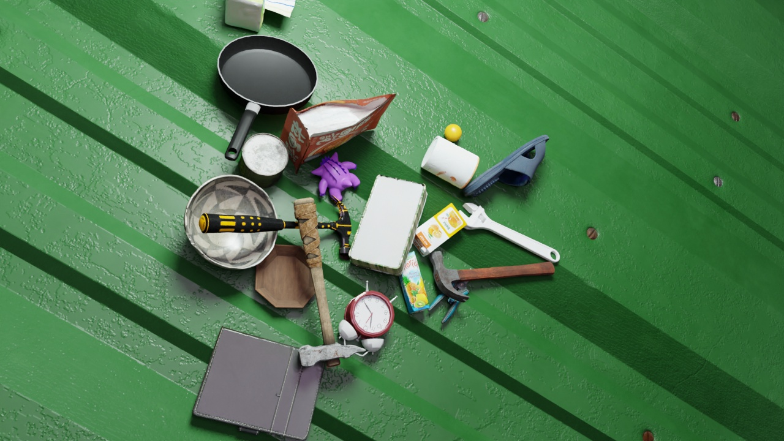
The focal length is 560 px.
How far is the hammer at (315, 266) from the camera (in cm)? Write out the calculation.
Edge pixels: (302, 198), (332, 366)
Real span parallel to the image plane: about 32.1 cm
Apparent span = sqrt((332 - 302)^2 + (366 - 198)^2) = 171 px
Depth = focal length * real span / apparent span = 560 * 32.1 / 171 = 105.1 cm
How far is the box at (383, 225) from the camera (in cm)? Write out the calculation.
Edge pixels: (402, 179), (372, 270)
Real span parallel to the image plane: about 19.9 cm
Apparent span = sqrt((402 - 372)^2 + (270 - 179)^2) = 96 px
Depth = focal length * real span / apparent span = 560 * 19.9 / 96 = 116.1 cm
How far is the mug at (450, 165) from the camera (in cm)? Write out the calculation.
Edge pixels: (426, 149), (474, 174)
Real span parallel to the image plane: about 12.0 cm
Apparent span = sqrt((474 - 426)^2 + (174 - 149)^2) = 54 px
Depth = focal length * real span / apparent span = 560 * 12.0 / 54 = 124.4 cm
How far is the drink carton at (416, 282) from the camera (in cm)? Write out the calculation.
Edge pixels: (409, 252), (425, 309)
Real span parallel to the image plane: about 12.5 cm
Apparent span = sqrt((425 - 409)^2 + (309 - 252)^2) = 59 px
Depth = focal length * real span / apparent span = 560 * 12.5 / 59 = 118.6 cm
